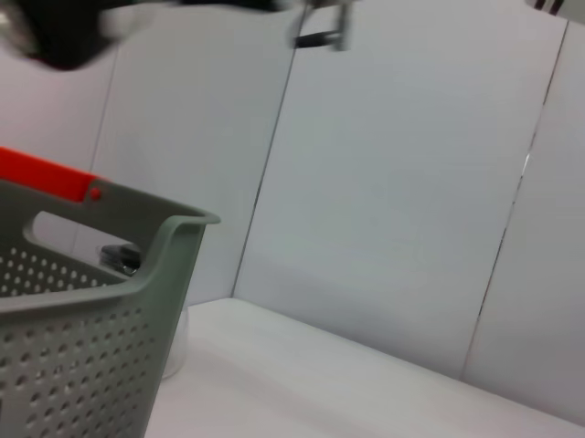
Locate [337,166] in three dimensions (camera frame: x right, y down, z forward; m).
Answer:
(0.082, -0.090, 0.892)

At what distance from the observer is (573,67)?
783 mm

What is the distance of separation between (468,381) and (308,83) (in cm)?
52.3

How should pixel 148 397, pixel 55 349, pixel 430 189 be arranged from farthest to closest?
pixel 430 189, pixel 148 397, pixel 55 349

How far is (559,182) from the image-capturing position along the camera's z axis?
0.787 m

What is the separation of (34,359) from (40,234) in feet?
1.133

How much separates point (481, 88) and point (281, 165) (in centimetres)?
32.6

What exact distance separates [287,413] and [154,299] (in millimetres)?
293

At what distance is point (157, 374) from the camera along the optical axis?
336mm

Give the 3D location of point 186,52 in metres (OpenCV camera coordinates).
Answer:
(-0.119, -0.204, 0.669)

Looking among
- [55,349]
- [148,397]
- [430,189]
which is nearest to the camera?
[55,349]

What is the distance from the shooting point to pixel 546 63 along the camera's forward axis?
79.4 cm

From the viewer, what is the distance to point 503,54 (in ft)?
2.666

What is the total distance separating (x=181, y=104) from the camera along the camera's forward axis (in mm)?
686

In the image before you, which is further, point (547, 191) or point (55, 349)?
point (547, 191)

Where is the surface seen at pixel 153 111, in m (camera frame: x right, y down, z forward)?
(-0.153, -0.128, 0.644)

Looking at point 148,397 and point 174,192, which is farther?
point 174,192

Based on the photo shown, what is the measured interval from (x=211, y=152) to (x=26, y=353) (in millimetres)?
565

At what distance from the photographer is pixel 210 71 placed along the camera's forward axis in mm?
723

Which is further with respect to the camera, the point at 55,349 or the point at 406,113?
the point at 406,113

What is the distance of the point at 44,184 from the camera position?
42.5 centimetres

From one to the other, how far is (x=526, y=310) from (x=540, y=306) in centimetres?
1.9

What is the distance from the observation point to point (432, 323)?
843mm
